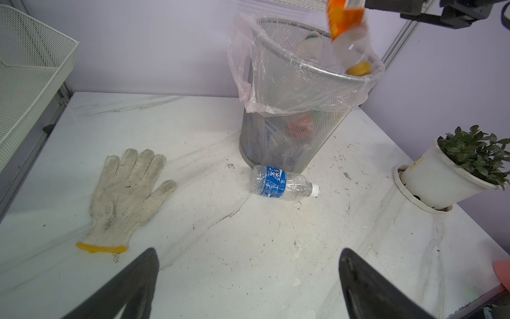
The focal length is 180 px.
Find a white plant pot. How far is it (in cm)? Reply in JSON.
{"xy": [441, 184], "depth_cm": 47.4}
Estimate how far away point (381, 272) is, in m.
0.378
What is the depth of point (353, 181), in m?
0.534
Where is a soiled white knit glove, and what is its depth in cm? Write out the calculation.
Pixel: (124, 205)
Edges: (112, 252), (149, 149)
Span in the image = √((149 − 112)² + (252 − 149)²) = 109 px
Real span ≈ 21.8 cm
Distance from the camera = focal length × real span ÷ span in the image = 180 × 21.8 ÷ 109 = 36.0 cm
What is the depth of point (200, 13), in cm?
50.8
